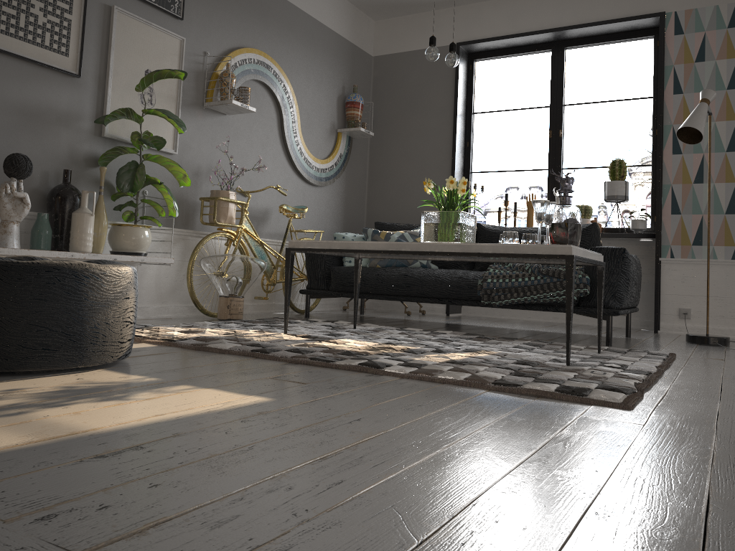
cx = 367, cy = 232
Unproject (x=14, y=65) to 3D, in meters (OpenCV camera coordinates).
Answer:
(-1.85, -0.87, 3.33)

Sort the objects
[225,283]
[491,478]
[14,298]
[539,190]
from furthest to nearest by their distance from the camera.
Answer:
[539,190]
[225,283]
[14,298]
[491,478]

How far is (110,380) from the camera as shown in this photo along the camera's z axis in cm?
186

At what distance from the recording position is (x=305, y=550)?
785mm

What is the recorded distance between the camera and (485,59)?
6245mm

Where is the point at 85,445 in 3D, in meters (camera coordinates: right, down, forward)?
(-0.53, 0.40, 1.19)

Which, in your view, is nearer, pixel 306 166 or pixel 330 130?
pixel 306 166

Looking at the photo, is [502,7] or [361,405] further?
[502,7]

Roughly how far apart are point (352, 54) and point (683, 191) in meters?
3.26

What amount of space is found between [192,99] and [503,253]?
269 centimetres

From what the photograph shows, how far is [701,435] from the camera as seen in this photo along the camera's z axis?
1514 mm

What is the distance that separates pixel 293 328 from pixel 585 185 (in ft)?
113

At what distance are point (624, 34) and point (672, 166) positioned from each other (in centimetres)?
131

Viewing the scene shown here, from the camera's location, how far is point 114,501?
92 centimetres

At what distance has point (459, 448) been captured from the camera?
1.30m

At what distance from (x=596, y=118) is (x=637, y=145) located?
9.07 ft

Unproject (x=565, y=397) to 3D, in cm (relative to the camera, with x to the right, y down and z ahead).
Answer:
(59, 49, 190)

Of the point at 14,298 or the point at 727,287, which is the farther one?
the point at 727,287

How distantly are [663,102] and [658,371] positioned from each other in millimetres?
3349

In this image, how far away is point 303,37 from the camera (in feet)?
18.2

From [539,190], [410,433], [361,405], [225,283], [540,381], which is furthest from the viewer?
[539,190]

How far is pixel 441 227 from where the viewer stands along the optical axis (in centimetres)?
317

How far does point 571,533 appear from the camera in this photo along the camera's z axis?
886mm
